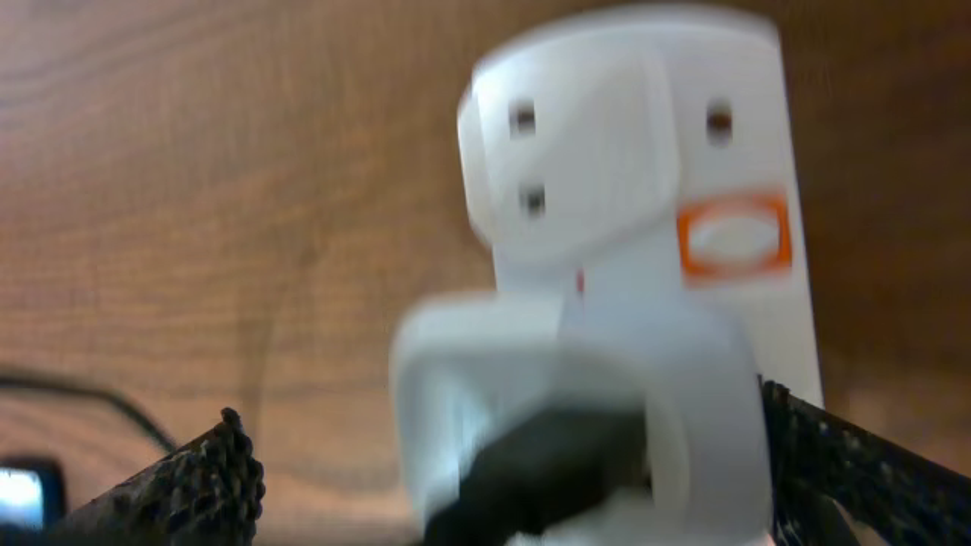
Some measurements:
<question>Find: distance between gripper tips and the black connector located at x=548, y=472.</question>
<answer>1.8 in</answer>
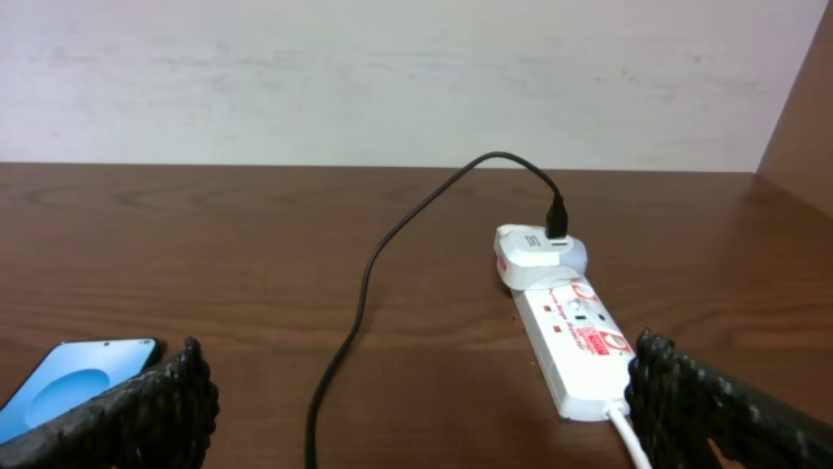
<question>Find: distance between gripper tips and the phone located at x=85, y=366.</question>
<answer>12.1 in</answer>
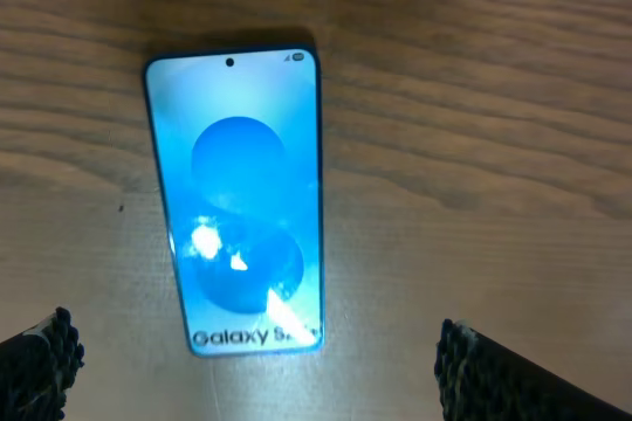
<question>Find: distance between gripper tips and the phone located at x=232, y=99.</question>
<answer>4.1 in</answer>
